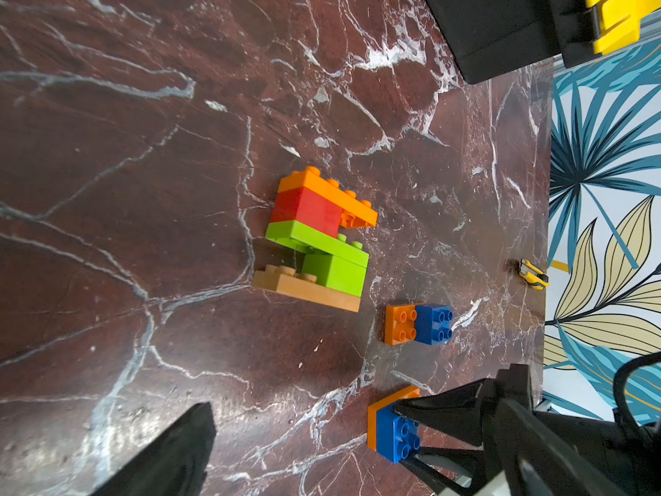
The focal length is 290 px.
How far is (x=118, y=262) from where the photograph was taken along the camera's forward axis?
142 mm

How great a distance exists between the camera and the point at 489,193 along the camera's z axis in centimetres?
40.4

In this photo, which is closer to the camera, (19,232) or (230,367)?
(19,232)

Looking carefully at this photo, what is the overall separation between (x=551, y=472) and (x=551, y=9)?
33.7 centimetres

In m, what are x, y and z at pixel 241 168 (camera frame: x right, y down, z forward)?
(-0.052, -0.044, 0.178)

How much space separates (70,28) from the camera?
0.434 ft

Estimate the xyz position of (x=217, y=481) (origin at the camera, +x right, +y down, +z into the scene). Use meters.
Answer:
(-0.063, 0.124, 0.170)

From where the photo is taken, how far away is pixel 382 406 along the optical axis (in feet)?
0.809

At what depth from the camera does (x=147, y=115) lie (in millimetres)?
149

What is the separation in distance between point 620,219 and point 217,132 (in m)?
0.755

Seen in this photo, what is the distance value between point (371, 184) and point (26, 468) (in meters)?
0.240

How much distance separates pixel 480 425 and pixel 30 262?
244 mm

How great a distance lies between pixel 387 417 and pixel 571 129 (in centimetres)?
75.3

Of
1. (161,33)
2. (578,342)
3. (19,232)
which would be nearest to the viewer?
(19,232)

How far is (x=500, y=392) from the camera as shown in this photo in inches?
7.66

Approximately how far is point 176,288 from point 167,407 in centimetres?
5.6

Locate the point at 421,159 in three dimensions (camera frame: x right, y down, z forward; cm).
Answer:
(9.5, -8.6, 29.6)

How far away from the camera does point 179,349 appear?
158 millimetres

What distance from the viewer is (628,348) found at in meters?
0.521

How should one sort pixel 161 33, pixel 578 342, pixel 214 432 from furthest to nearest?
pixel 578 342 → pixel 161 33 → pixel 214 432

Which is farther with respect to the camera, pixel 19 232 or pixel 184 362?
pixel 184 362

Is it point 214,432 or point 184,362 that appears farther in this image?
point 184,362

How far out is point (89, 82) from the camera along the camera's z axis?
0.446 feet
